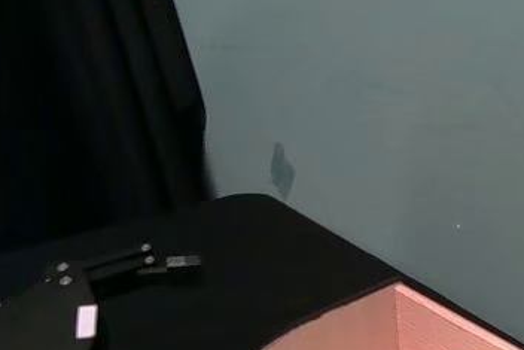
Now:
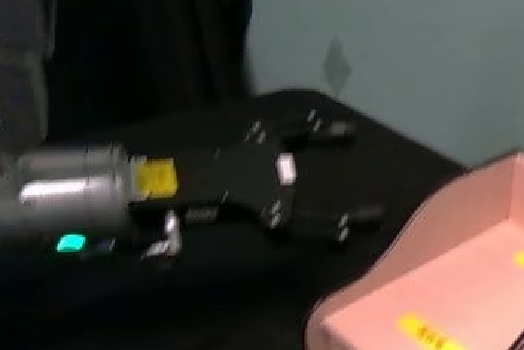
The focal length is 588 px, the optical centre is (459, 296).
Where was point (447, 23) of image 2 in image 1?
[375, 121]
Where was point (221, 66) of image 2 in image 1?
[174, 172]
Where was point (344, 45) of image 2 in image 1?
[286, 147]
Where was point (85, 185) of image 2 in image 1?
out of view
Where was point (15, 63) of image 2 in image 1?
out of view
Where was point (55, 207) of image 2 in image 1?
out of view
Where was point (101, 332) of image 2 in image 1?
out of view
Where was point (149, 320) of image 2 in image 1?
out of view
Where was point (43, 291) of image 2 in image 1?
out of view
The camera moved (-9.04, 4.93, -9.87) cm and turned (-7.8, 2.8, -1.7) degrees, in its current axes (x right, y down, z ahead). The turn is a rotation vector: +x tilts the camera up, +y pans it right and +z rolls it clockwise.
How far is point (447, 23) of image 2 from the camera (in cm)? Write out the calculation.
In image 1: (375, 121)
Lens distortion: small
With the camera's turn undone = (375, 121) rotated by (7.8, -2.8, 1.7) degrees = (347, 25)
Disparity in x = 347 - 447 = -100 px
Pixels from centre = 347 - 459 = -112 px
Depth = (focal length · move right - pixels from centre · move ahead) / disparity = (588 · (-9.04) - (-112) · (-9.87)) / (-100) = (-5315.52 - 1105.44) / (-100) = -6420.96 / (-100) = 64.2 cm
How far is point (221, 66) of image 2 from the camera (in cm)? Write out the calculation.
In image 1: (174, 172)
Lens distortion: small
With the camera's turn undone = (174, 172) rotated by (7.8, -2.8, 1.7) degrees = (130, 71)
Disparity in x = 130 - 221 = -91 px
Pixels from centre = 130 - 459 = -329 px
Depth = (focal length · move right - pixels from centre · move ahead) / disparity = (588 · (-9.04) - (-329) · (-9.87)) / (-91) = (-5315.52 - 3247.23) / (-91) = -8562.75 / (-91) = 94.1 cm
